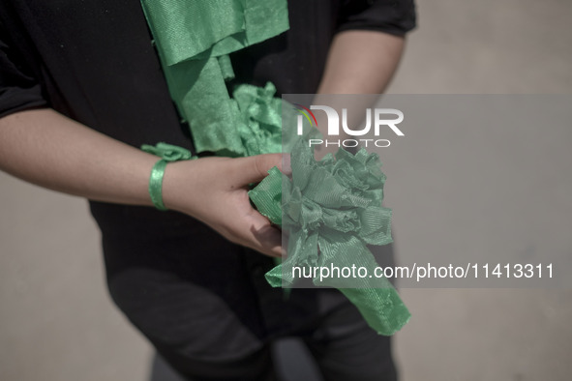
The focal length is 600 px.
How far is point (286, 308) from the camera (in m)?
0.837
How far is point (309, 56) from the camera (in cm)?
72.6
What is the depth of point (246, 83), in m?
0.701
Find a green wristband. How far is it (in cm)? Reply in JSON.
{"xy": [160, 167], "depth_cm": 65.7}
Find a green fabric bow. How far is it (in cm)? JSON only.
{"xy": [334, 227], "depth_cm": 57.8}
